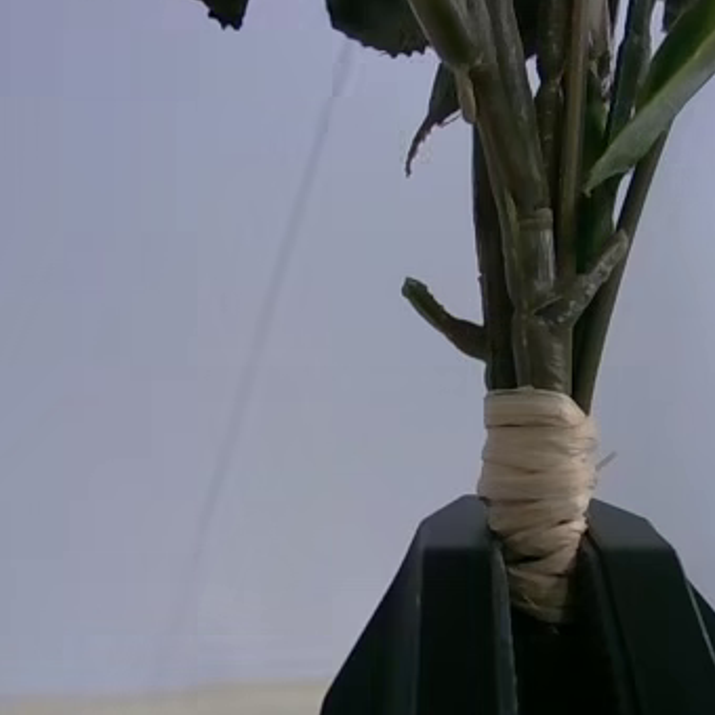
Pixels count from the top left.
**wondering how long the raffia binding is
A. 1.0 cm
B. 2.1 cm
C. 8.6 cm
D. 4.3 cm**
B.

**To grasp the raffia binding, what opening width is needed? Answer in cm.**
1.0 cm.

